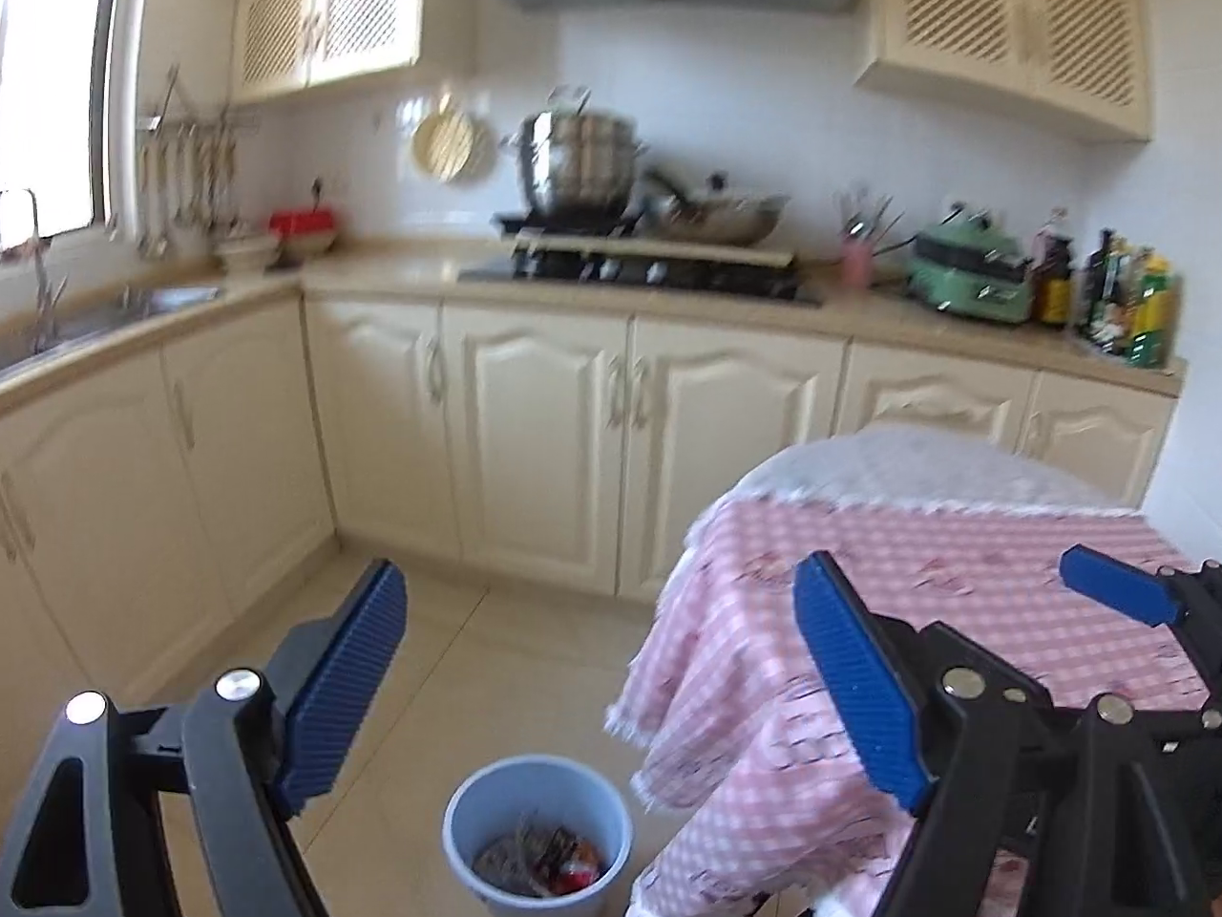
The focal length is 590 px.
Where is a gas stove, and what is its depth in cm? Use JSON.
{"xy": [611, 259], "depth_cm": 121.4}
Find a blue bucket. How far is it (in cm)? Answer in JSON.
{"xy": [547, 789], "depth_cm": 73.1}
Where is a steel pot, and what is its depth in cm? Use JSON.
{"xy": [574, 151], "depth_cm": 122.0}
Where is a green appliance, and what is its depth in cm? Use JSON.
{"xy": [966, 263], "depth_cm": 98.9}
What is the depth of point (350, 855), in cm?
72.4
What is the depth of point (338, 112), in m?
1.678
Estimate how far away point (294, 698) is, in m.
0.078
